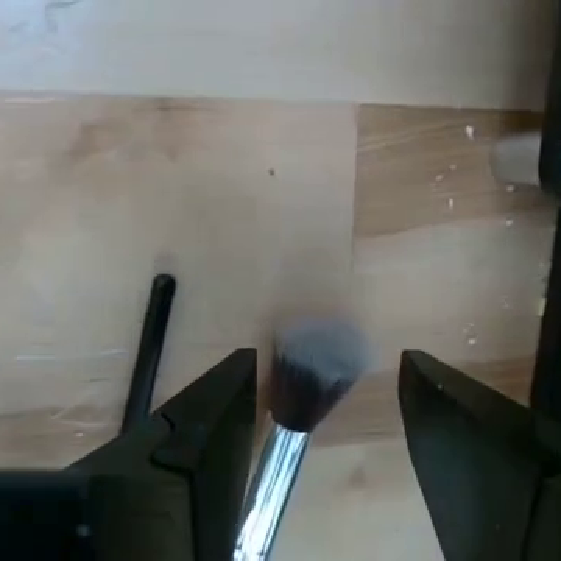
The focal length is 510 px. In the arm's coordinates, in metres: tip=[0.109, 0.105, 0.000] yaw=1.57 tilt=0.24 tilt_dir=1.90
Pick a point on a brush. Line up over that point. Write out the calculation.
Brush: pixel (321, 349)
Going straight down, the gripper lands at: (311, 340)
Offset right in the picture ≈ 0.002 m
Offset up in the picture ≈ -0.002 m
Picture right, in the arm's axes = (cos(yaw), sin(yaw)) = (cos(1.57), sin(1.57)) = (0.001, 1.000)
Picture up, in the arm's axes = (-sin(yaw), cos(yaw)) = (-1.000, 0.001)
Move = offset right × picture right + offset up × picture up = 0.002 × (0.001, 1.000) + (-0.002) × (-1.000, 0.001) = (0.002, 0.002) m
New position = tip + move = (0.109, 0.105) + (0.002, 0.002) = (0.111, 0.107) m
Distance to move = √(0.002² + 0.002²) = 0.003 m
Already lined up (within 0.02 m)? 0.003 < 0.02, so yes
